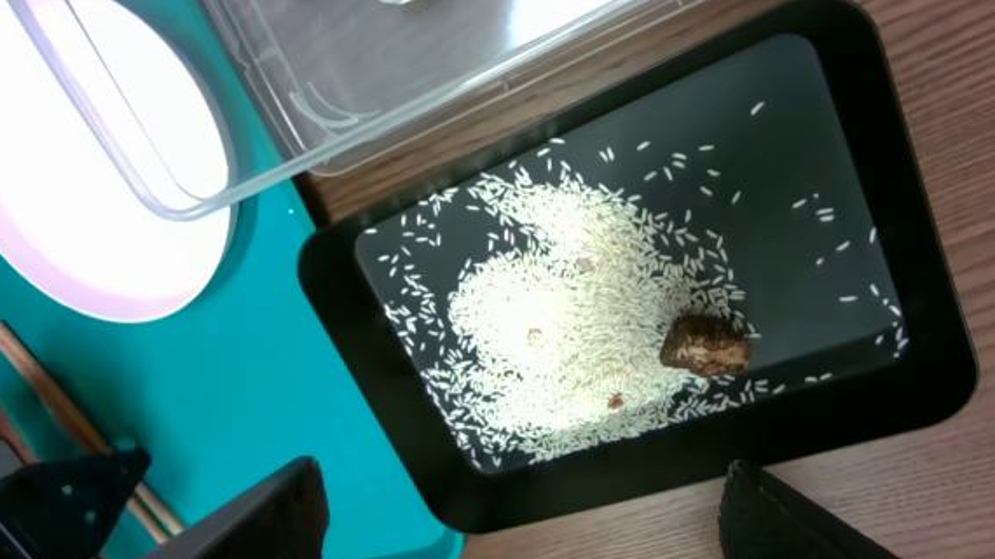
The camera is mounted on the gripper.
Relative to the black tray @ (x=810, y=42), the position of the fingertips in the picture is lower.
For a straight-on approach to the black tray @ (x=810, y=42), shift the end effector 121mm right and 65mm up.
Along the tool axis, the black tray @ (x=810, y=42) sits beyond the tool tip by 187mm.
